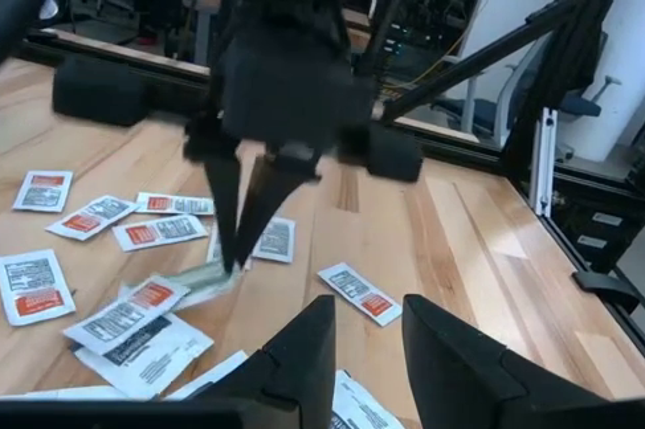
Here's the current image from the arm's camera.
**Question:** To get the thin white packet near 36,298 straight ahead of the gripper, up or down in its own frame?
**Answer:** Down

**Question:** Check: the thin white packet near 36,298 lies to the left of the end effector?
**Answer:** Yes

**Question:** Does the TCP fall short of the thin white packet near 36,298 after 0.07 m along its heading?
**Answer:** Yes

